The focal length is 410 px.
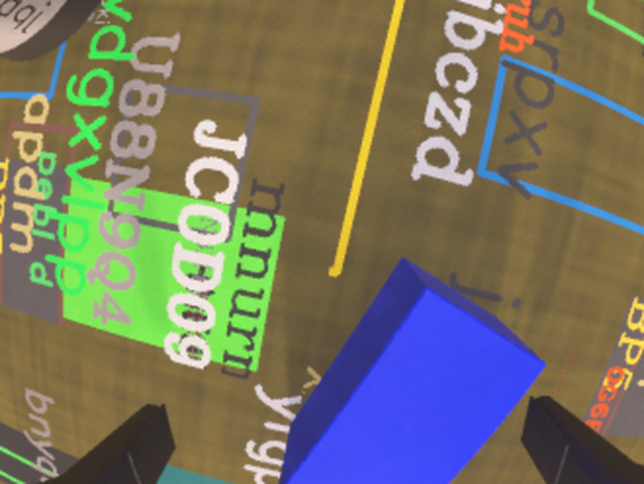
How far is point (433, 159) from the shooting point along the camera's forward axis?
0.371 ft

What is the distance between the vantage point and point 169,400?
0.128 metres

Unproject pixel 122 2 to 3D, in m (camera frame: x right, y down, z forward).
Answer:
(-0.065, -0.079, 0.110)

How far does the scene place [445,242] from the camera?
116 mm

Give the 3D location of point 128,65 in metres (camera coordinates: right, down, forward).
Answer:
(-0.061, -0.056, 0.113)

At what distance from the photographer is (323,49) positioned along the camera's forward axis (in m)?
0.110

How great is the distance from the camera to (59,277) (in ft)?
0.406

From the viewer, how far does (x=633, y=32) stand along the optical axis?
0.102 metres

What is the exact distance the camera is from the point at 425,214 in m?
0.115

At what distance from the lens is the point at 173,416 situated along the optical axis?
0.129m
